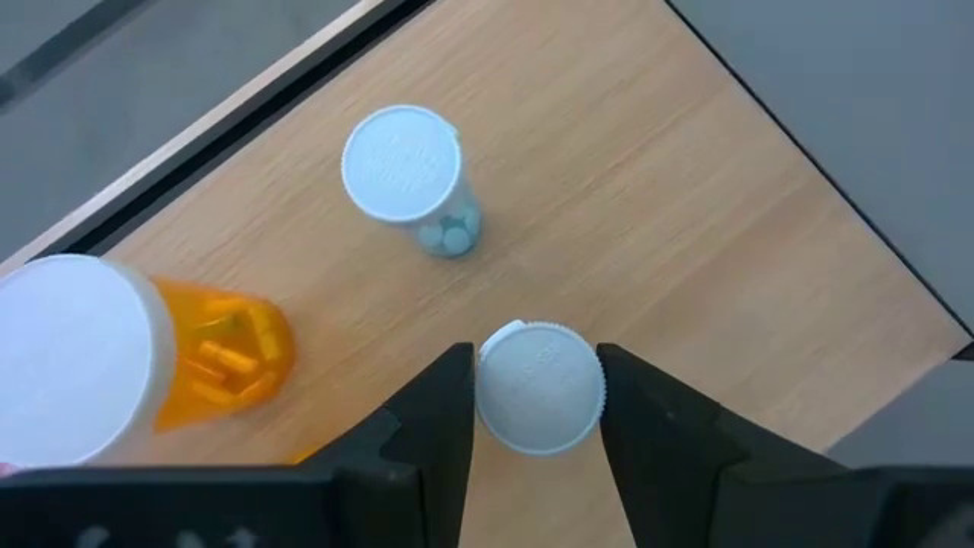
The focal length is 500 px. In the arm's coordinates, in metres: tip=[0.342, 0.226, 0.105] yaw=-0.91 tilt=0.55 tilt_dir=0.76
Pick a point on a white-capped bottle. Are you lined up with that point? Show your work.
White-capped bottle: at (536, 387)
Going straight down, the gripper lands at: (537, 364)
Gap right in the image ≈ 0.000 m
Gap up in the image ≈ -0.005 m
Image right, in the arm's axes = (cos(yaw), sin(yaw)) = (cos(-0.91), sin(-0.91)) = (0.614, -0.790)
Image up, in the arm's axes = (-sin(yaw), cos(yaw)) = (0.790, 0.614)
Move = gap right * image right + gap up * image up = 0.000 * (0.614, -0.790) + (-0.005) * (0.790, 0.614) = (-0.004, -0.003) m
Goal = tip + move = (0.342, 0.226) + (-0.004, -0.003) = (0.338, 0.223) m
Distance to move = sqrt((-0.004)^2 + (-0.003)^2) = 0.005 m
Lined up (within 0.02 m)? 0.005 < 0.02, so yes
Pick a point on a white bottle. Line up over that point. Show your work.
White bottle: at (405, 172)
Going straight down, the gripper lands at: (537, 364)
Gap right in the image ≈ -0.026 m
Gap up in the image ≈ 0.039 m
Image right, in the arm's axes = (cos(yaw), sin(yaw)) = (cos(-0.91), sin(-0.91)) = (0.614, -0.790)
Image up, in the arm's axes = (-sin(yaw), cos(yaw)) = (0.790, 0.614)
Move = gap right * image right + gap up * image up = -0.026 * (0.614, -0.790) + 0.039 * (0.790, 0.614) = (0.015, 0.044) m
Goal = tip + move = (0.342, 0.226) + (0.015, 0.044) = (0.357, 0.270) m
Distance to move = sqrt(0.015^2 + 0.044^2) = 0.046 m
Lined up to begin with (within 0.02 m)? 0.046 >= 0.02, so no
